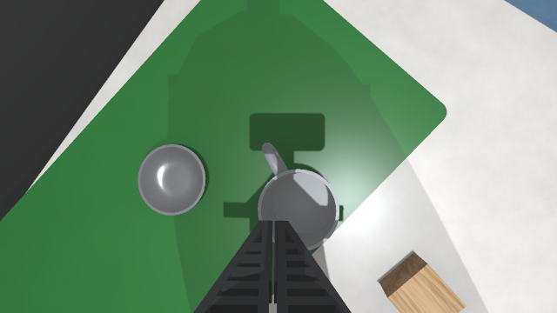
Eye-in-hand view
<question>How far is the block seen at (419,289) to point (190,282), in cm? Format: JSON</question>
<answer>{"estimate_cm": 25.1}</answer>
<question>How far into the scene is the bowl seen at (171,179), counting from the camera, in cm? Format: JSON</question>
<answer>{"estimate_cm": 41.4}</answer>
<question>So how far away from us is the block seen at (419,289) in this picture, in cm? Format: JSON</question>
<answer>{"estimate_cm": 33.2}</answer>
